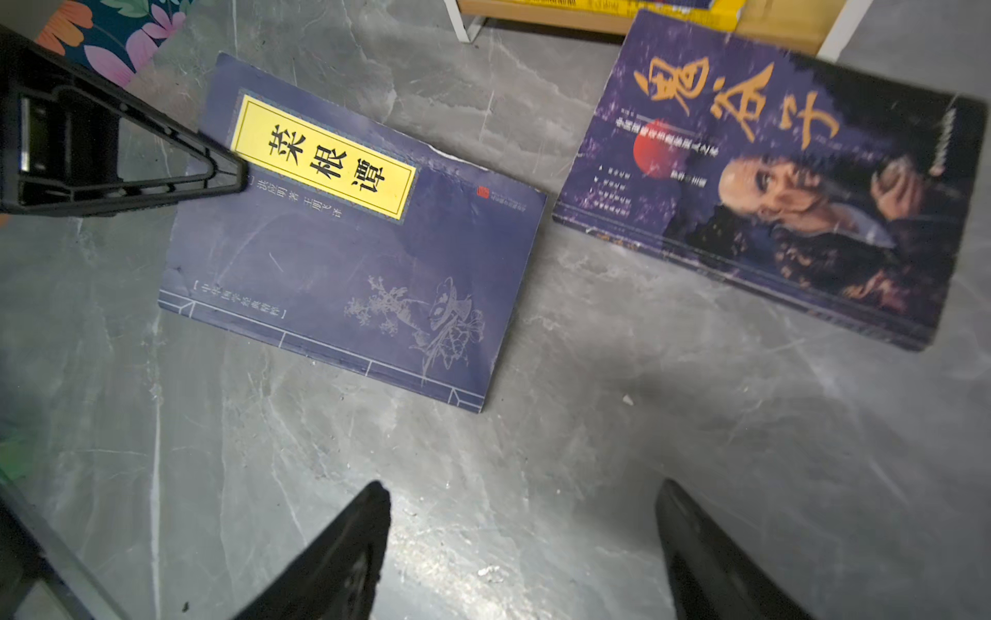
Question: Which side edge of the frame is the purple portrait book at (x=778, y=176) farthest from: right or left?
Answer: left

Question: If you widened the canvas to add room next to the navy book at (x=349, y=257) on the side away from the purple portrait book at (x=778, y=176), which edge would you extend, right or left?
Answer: left

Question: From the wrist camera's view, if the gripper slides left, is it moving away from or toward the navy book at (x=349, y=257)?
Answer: toward

